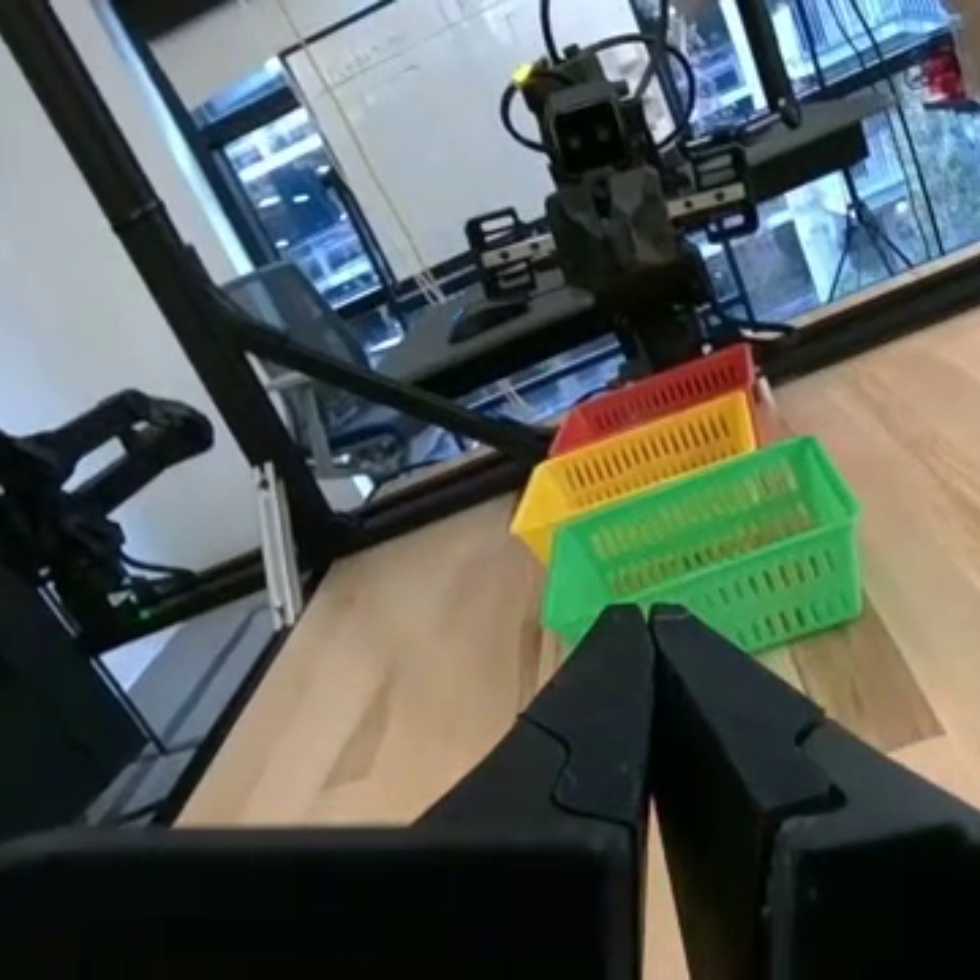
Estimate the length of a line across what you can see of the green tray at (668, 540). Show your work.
Real size: about 14.9 cm
Edge pixels: (545, 622), (855, 519)
Size in pixels = sqrt((855 - 545)^2 + (622 - 519)^2) = 327 px
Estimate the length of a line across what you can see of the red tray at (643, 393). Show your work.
Real size: about 15.1 cm
Edge pixels: (565, 423), (753, 369)
Size in pixels = sqrt((753 - 565)^2 + (423 - 369)^2) = 196 px
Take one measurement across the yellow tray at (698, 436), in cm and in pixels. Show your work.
Real size: about 17.9 cm
Edge pixels: (512, 531), (748, 401)
Size in pixels = sqrt((748 - 512)^2 + (531 - 401)^2) = 269 px
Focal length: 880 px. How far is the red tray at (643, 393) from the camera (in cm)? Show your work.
Depth = focal length * real size / size in pixels = 880 * 15.1 / 196 = 67.8 cm
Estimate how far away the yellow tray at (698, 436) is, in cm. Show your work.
Depth = focal length * real size / size in pixels = 880 * 17.9 / 269 = 58.6 cm
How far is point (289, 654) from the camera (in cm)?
65.0
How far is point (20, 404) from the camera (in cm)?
295.0
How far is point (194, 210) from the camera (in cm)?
347.7
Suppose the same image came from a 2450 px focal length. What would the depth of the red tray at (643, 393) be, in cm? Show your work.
Depth = focal length * real size / size in pixels = 2450 * 15.1 / 196 = 188.8 cm
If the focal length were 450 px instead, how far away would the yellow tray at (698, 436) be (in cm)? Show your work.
Depth = focal length * real size / size in pixels = 450 * 17.9 / 269 = 29.9 cm
